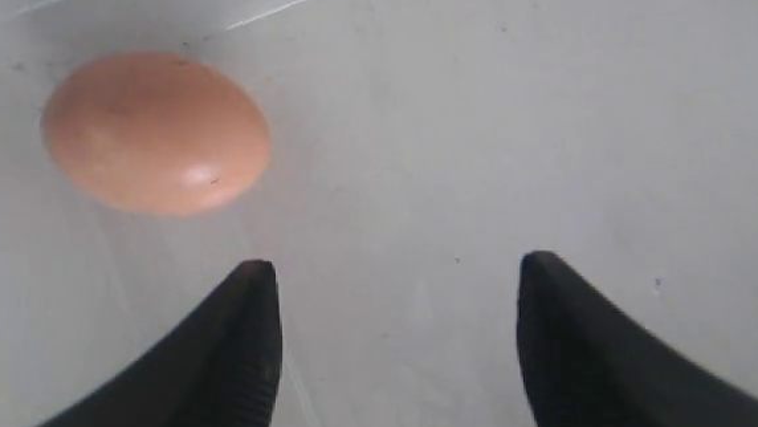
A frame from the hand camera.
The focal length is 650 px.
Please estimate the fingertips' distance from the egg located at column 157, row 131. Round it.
approx 8 centimeters
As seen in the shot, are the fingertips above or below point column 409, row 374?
above
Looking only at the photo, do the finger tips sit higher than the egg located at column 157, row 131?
no
